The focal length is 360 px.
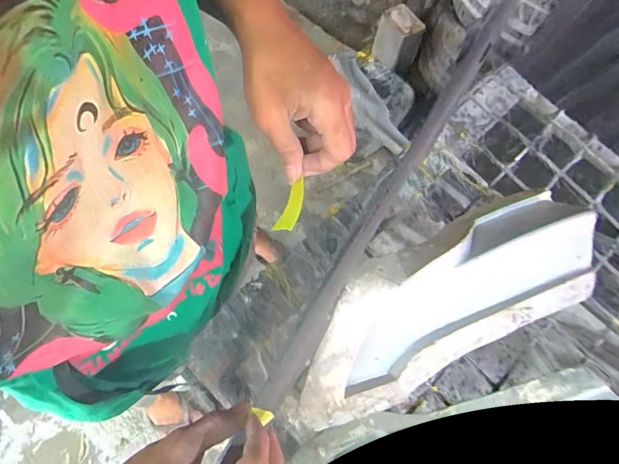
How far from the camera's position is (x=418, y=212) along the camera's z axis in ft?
1.539

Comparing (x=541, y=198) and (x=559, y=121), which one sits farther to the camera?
(x=559, y=121)

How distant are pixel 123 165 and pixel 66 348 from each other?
0.437ft

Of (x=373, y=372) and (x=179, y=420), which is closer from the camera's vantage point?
(x=373, y=372)

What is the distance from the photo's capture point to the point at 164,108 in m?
0.252

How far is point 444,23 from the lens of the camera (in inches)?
54.13

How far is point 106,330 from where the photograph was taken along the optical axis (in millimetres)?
250

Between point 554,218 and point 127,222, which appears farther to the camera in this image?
point 554,218

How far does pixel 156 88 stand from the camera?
0.241 meters

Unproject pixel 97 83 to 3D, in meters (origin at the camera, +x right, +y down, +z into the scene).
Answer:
(-0.120, -0.084, 0.194)

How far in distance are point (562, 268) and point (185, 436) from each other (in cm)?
41.2

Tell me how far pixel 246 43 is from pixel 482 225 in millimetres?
335

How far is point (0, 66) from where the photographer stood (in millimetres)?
132

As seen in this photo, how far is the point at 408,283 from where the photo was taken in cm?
37.0

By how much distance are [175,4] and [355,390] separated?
371 mm

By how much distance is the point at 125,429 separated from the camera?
1018 mm

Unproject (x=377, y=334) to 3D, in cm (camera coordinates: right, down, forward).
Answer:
(6.9, 10.7, 38.7)

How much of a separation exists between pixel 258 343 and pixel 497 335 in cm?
26.2

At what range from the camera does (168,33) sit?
231 millimetres

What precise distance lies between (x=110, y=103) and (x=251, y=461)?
0.250 m

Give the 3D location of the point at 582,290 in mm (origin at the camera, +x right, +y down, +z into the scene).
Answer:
(296, 64, 425)

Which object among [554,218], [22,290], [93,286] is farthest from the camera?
[554,218]

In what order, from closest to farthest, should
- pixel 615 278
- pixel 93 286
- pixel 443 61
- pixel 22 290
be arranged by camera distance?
1. pixel 22 290
2. pixel 93 286
3. pixel 615 278
4. pixel 443 61
